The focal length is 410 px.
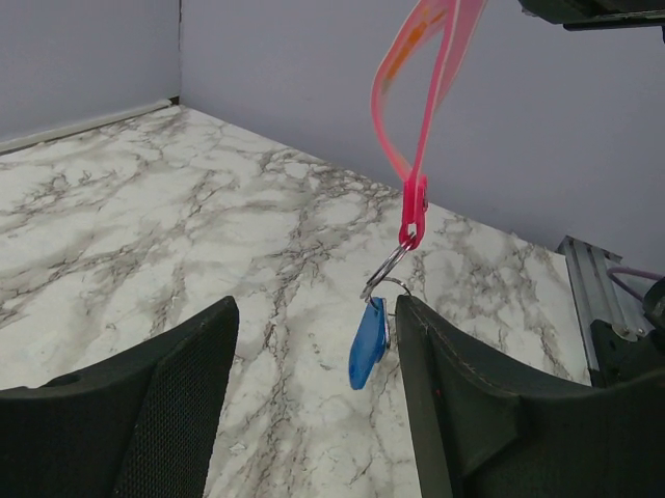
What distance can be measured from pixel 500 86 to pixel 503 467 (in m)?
0.63

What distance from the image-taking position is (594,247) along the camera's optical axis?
2.173 ft

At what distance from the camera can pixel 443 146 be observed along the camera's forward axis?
0.66 m

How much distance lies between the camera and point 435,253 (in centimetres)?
54.1

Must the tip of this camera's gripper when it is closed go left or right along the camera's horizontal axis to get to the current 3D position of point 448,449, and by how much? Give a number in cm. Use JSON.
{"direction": "right", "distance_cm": 3.0}

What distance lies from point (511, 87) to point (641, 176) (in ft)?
0.75

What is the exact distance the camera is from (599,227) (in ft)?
2.10

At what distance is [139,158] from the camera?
549mm

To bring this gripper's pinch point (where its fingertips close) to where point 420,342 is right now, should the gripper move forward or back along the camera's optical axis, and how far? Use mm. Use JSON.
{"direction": "back", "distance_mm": 43}

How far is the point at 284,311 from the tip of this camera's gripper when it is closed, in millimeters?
245

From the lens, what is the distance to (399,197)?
650 millimetres

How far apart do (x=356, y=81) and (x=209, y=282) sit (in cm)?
43.4

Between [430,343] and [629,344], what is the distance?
49.4 cm

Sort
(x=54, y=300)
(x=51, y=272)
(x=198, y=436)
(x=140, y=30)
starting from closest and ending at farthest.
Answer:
1. (x=198, y=436)
2. (x=54, y=300)
3. (x=51, y=272)
4. (x=140, y=30)

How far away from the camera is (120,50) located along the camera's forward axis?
0.62 metres

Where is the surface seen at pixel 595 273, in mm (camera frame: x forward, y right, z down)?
(606, 390, 28)

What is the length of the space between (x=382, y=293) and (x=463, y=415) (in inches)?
14.82

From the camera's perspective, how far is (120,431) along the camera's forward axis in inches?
2.54

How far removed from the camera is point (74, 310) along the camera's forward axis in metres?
0.33

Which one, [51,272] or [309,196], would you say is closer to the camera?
[51,272]

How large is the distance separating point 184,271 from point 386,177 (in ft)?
1.38

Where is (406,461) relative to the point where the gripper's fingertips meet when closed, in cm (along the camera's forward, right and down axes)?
(14.8, 5.9, 13.3)

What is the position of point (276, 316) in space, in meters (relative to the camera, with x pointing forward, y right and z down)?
(0.380, -0.055, 0.058)

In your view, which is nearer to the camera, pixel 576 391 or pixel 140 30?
pixel 576 391

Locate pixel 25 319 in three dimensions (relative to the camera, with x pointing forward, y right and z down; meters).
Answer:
(0.313, -0.241, 0.050)

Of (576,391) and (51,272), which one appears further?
(51,272)

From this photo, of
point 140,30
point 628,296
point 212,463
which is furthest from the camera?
point 140,30
